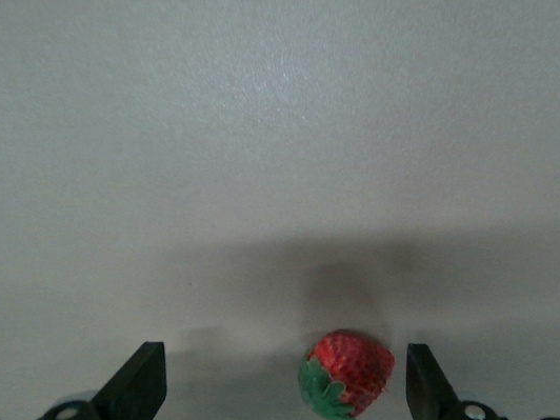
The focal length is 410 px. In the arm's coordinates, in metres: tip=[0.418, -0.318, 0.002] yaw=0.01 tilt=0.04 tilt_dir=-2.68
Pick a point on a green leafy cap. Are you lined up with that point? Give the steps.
Green leafy cap: at (319, 387)
Going straight down, the gripper lands at: (288, 343)
Error right in the picture ≈ 0.013 m
Error up in the picture ≈ -0.007 m
Picture right, in the arm's axes = (cos(yaw), sin(yaw)) = (cos(0.01), sin(0.01)) = (1.000, 0.010)
Picture up, in the arm's axes = (-sin(yaw), cos(yaw)) = (-0.010, 1.000)
Move = error right · picture right + error up · picture up = 0.013 · (1.000, 0.010) + (-0.007) · (-0.010, 1.000) = (0.013, -0.007) m
Goal = tip + move = (0.418, -0.318) + (0.013, -0.007) = (0.431, -0.325) m
Length of the move = √(0.013² + (-0.007)²) = 0.015 m
Lined up (within 0.02 m)? 0.015 < 0.02, so yes
